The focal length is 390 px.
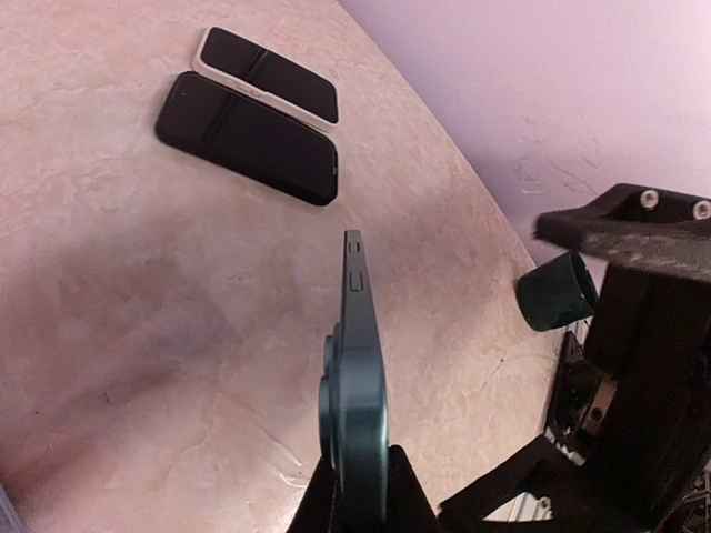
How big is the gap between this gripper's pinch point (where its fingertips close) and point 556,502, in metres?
0.101

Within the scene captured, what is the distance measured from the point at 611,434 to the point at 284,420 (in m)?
0.171

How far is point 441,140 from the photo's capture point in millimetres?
530

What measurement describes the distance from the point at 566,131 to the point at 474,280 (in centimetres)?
31.8

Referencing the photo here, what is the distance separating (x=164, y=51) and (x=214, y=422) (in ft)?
0.946

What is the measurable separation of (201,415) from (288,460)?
2.21 inches

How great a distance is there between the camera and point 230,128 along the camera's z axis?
266 millimetres

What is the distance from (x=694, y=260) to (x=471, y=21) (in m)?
0.614

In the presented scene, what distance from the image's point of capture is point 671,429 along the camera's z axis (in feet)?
0.322

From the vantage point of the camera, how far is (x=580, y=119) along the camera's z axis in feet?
1.660

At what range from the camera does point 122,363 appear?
0.168 metres

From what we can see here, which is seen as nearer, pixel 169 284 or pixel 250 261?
pixel 169 284

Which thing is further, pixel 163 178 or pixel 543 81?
pixel 543 81

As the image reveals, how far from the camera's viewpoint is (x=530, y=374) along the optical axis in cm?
42.1

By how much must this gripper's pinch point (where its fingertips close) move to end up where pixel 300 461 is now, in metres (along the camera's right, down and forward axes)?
(-0.034, 0.062, 0.113)

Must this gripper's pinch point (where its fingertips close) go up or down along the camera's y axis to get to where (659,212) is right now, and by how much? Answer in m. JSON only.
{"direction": "up", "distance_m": 0.068}

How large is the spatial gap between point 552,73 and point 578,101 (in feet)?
0.188

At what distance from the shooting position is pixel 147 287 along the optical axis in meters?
0.193

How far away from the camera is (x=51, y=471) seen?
4.80 inches

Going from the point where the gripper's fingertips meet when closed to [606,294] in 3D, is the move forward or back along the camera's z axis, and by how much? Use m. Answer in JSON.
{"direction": "forward", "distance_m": 0.036}

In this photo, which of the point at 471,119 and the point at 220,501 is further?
the point at 471,119

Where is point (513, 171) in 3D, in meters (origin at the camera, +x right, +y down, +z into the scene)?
(0.260, -0.158, 0.602)

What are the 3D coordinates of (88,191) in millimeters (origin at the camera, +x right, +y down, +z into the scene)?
(-156, -44, 188)

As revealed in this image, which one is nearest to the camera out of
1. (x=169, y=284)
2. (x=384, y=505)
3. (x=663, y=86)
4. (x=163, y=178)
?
(x=384, y=505)

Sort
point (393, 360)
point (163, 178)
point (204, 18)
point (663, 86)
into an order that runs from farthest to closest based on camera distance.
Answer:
1. point (663, 86)
2. point (204, 18)
3. point (393, 360)
4. point (163, 178)

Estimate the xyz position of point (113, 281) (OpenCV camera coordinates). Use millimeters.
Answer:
(-129, 8, 181)

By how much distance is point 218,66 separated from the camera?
28.2 centimetres
